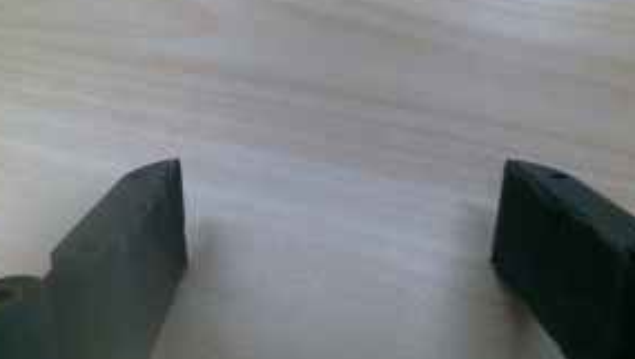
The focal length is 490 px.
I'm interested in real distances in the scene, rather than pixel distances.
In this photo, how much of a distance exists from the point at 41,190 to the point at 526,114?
122mm

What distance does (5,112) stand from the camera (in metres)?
0.124

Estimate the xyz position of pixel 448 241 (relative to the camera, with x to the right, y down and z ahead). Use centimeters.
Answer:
(2.9, 1.4, 11.0)

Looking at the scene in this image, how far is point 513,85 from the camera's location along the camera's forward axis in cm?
12.7

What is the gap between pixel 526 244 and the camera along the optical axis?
8.4cm

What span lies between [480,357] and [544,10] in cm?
9.6

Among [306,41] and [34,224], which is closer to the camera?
[34,224]

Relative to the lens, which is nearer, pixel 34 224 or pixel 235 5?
pixel 34 224

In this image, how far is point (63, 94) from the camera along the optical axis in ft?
0.413

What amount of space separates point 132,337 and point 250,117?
0.219 ft

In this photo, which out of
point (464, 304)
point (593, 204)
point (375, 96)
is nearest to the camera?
point (593, 204)

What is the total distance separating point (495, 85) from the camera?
0.415 feet

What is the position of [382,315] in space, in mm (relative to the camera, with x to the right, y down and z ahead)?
(14, 29, 104)

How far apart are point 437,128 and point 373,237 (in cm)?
3.3

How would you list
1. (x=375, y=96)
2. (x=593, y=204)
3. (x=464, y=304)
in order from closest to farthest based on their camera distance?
(x=593, y=204)
(x=464, y=304)
(x=375, y=96)

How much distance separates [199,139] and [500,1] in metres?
0.093

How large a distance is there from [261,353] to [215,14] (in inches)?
3.66

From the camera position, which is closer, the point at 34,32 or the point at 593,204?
the point at 593,204

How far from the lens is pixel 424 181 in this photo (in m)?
0.116

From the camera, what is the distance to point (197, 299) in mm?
105

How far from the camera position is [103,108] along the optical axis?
124mm

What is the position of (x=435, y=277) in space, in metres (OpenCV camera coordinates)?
(0.026, 0.021, 0.107)

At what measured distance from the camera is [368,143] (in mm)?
120
